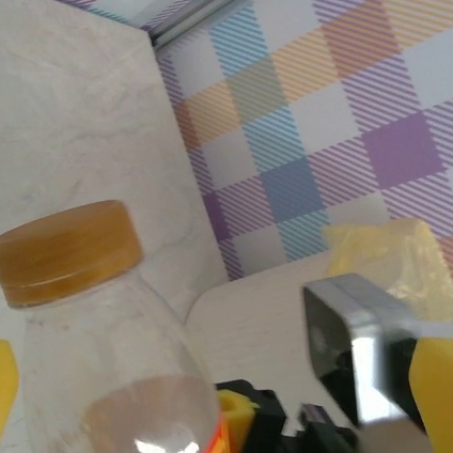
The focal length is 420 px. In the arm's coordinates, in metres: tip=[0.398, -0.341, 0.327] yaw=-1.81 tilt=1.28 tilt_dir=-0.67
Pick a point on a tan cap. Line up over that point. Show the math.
Tan cap: pixel (74, 249)
Spot straight below the gripper: (115, 379)
Gap right in the picture ≈ -0.023 m
Gap up in the picture ≈ 0.027 m
Picture right, in the arm's axes = (cos(yaw), sin(yaw)) = (cos(-1.81), sin(-1.81)) = (-0.237, -0.972)
Picture up, in the arm's axes = (-sin(yaw), cos(yaw)) = (0.972, -0.237)
Move = gap right × picture right + gap up × picture up = -0.023 × (-0.237, -0.972) + 0.027 × (0.972, -0.237) = (0.032, 0.016) m
Target = tip + move = (0.398, -0.341) + (0.032, 0.016) = (0.430, -0.325) m
Distance to move = √(0.032² + 0.016²) = 0.036 m
Lined up before moving (within 0.02 m)? 0.036 ≥ 0.02, so no
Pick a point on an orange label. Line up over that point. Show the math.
Orange label: pixel (219, 440)
Spot straight below the gripper: (115, 379)
Gap right in the picture ≈ 0.043 m
Gap up in the picture ≈ -0.011 m
Picture right, in the arm's axes = (cos(yaw), sin(yaw)) = (cos(-1.81), sin(-1.81)) = (-0.237, -0.972)
Picture up, in the arm's axes = (-sin(yaw), cos(yaw)) = (0.972, -0.237)
Move = gap right × picture right + gap up × picture up = 0.043 × (-0.237, -0.972) + (-0.011) × (0.972, -0.237) = (-0.021, -0.039) m
Target = tip + move = (0.398, -0.341) + (-0.021, -0.039) = (0.377, -0.380) m
Distance to move = √((-0.021)² + (-0.039)²) = 0.044 m
Lined up before moving (within 0.02 m)? 0.044 ≥ 0.02, so no
